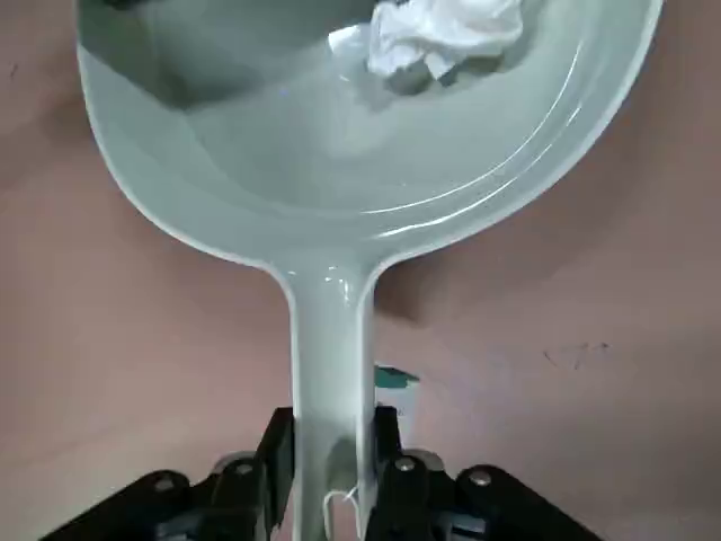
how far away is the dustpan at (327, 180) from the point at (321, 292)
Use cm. 7.3
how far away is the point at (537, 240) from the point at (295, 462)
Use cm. 15.0
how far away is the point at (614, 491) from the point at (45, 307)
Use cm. 37.8
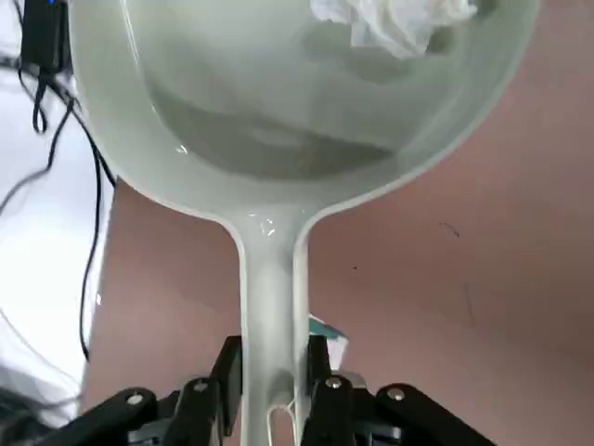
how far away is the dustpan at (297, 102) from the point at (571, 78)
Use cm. 25.5
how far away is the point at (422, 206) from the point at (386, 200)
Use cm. 3.4
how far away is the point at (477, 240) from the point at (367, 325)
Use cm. 13.4
